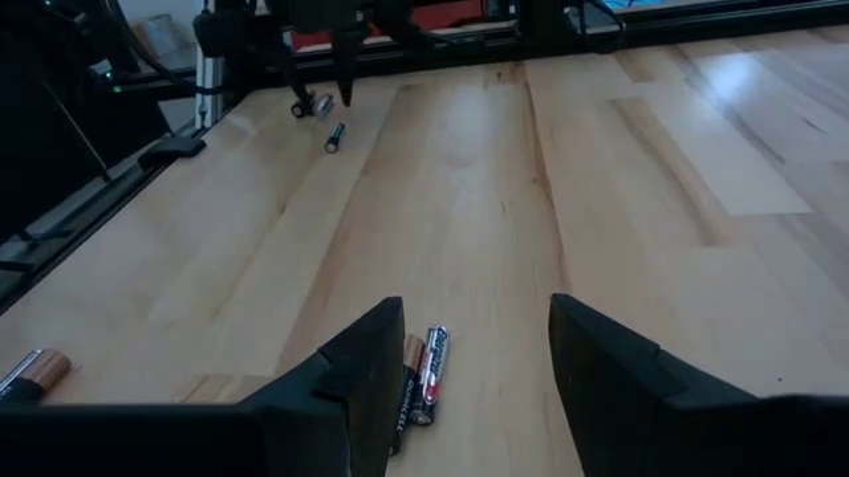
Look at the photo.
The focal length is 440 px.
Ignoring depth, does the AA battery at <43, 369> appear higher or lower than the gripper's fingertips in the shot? lower
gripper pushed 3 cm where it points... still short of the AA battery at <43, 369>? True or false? true
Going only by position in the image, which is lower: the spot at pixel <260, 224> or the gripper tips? the gripper tips
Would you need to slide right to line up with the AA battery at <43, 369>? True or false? false
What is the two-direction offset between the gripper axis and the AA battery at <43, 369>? left 19.6 cm, down 7.5 cm
